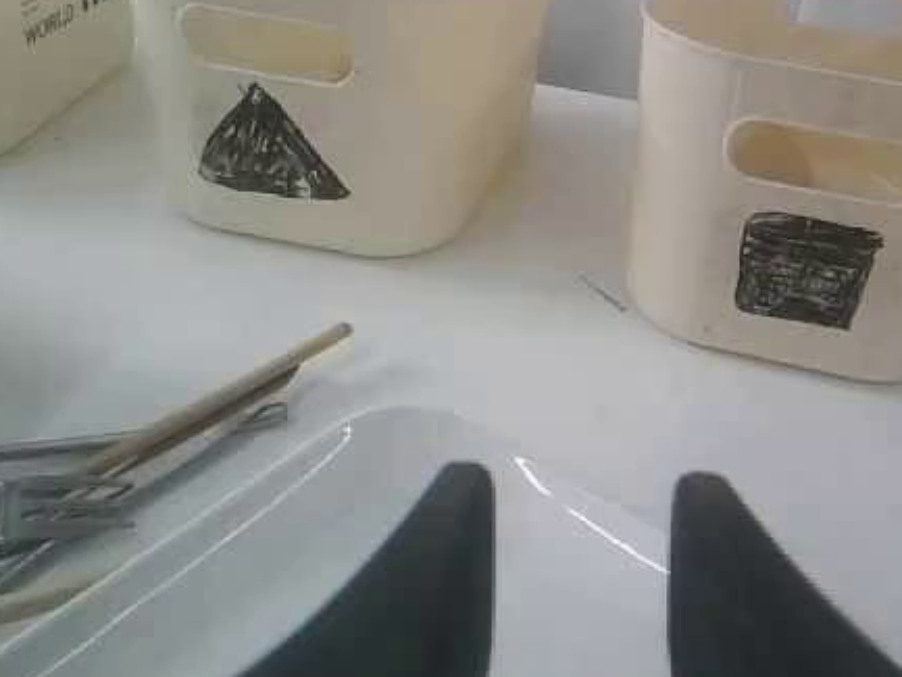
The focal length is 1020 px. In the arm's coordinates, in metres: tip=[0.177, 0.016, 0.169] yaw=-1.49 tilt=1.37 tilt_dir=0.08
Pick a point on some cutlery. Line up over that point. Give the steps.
Cutlery: pixel (26, 515)
Where the gripper would land: below the image
Offset right in the image ≈ -0.165 m
Offset up in the image ≈ 0.151 m
Image right, in the arm's axes = (cos(yaw), sin(yaw)) = (cos(-1.49), sin(-1.49)) = (0.081, -0.997)
Image up, in the arm's axes = (-sin(yaw), cos(yaw)) = (0.997, 0.081)
Move = offset right × image right + offset up × image up = -0.165 × (0.081, -0.997) + 0.151 × (0.997, 0.081) = (0.137, 0.177) m
Goal = tip + move = (0.177, 0.016) + (0.137, 0.177) = (0.314, 0.193) m
Distance to move = √(0.137² + 0.177²) = 0.224 m
Already lined up (within 0.02 m)? 0.224 ≥ 0.02, so no
